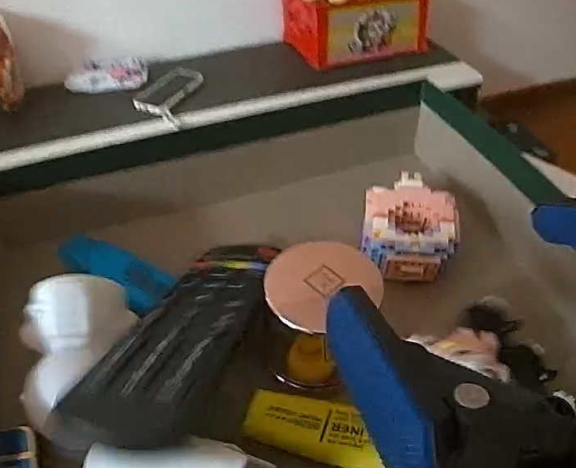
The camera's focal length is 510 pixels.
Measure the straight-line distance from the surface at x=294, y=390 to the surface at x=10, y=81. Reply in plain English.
distance from the surface at x=294, y=390 to the surface at x=10, y=81 is roughly 102 centimeters
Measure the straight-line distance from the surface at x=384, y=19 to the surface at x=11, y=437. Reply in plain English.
distance from the surface at x=384, y=19 to the surface at x=11, y=437 is roughly 113 centimeters
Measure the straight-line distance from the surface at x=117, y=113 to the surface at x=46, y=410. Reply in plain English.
distance from the surface at x=117, y=113 to the surface at x=46, y=410 is roughly 90 centimeters
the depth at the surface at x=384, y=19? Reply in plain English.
The surface at x=384, y=19 lies at roughly 108 centimeters from the camera.
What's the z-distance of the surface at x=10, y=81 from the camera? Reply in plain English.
From the lens, the surface at x=10, y=81 is about 94 centimeters away.
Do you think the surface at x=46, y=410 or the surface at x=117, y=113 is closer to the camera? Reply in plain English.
In this photo, of the surface at x=46, y=410 and the surface at x=117, y=113, the one closer to the camera is the surface at x=46, y=410.
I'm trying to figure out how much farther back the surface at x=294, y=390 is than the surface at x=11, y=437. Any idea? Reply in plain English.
From the viewpoint, the surface at x=294, y=390 is farther than the surface at x=11, y=437 by approximately 4 centimeters.
